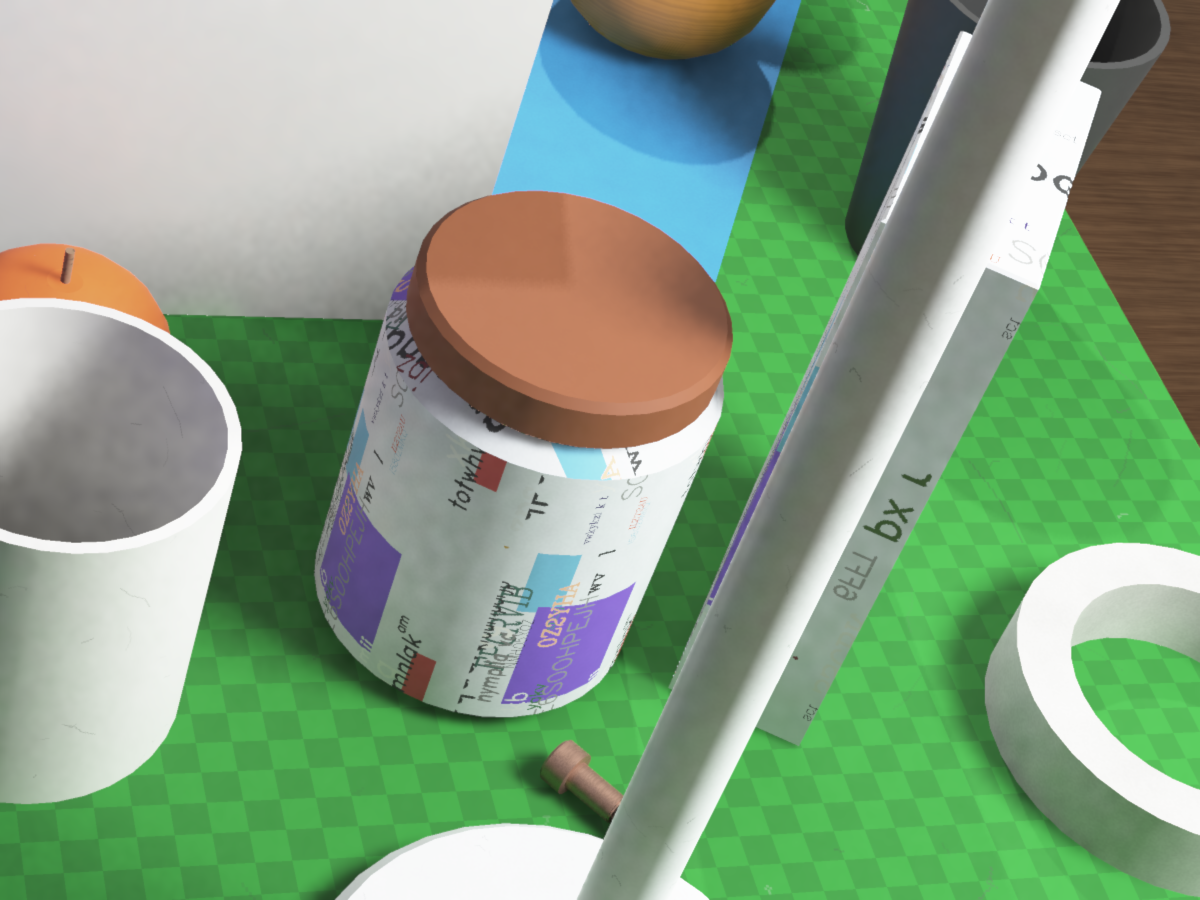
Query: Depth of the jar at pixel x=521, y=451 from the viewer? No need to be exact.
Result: Maybe 57cm.
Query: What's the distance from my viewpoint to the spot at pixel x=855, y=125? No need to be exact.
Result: Depth: 88cm.
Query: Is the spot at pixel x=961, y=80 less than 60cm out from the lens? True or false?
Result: True
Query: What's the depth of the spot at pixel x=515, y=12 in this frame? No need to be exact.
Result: The camera is 67cm from the spot at pixel x=515, y=12.
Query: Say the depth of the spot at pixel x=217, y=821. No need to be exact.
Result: Approximately 60cm.
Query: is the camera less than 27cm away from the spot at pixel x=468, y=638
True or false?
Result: False
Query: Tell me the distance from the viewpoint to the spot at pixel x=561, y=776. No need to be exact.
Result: Its depth is about 62cm.
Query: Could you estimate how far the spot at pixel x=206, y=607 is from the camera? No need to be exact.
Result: Close to 64cm.
